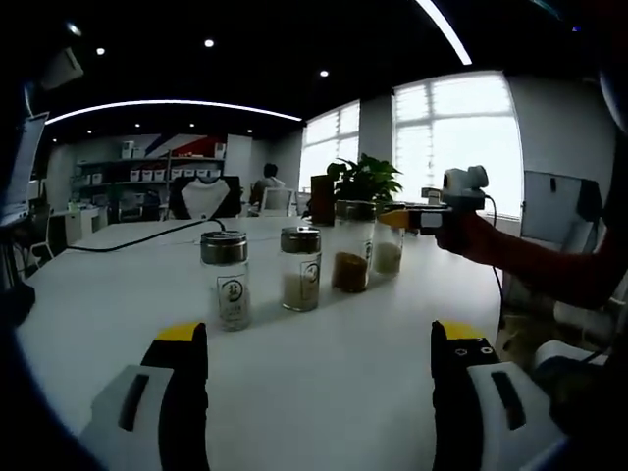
The range from the camera to the point at (336,407) is 9cm.
Measured from the camera, the point at (168,166) is 353cm away.
Of the point at (456,286) and the point at (366,114), the one in front from the camera's view is the point at (456,286).
The camera sees the point at (259,270) at a depth of 33cm.
Out of the point at (318,154) and the point at (186,204), the one further from the camera is the point at (318,154).
The point at (168,166) and the point at (318,154) sit about 341cm from each other.
